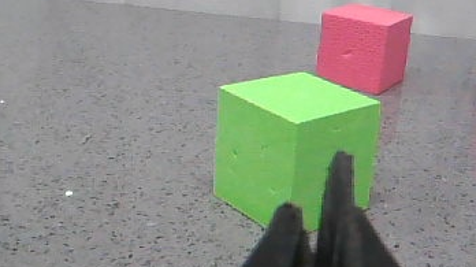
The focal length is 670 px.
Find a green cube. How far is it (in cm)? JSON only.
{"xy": [285, 125], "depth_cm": 30.8}
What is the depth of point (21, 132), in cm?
41.4
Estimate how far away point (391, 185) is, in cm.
39.3
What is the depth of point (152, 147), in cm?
41.1
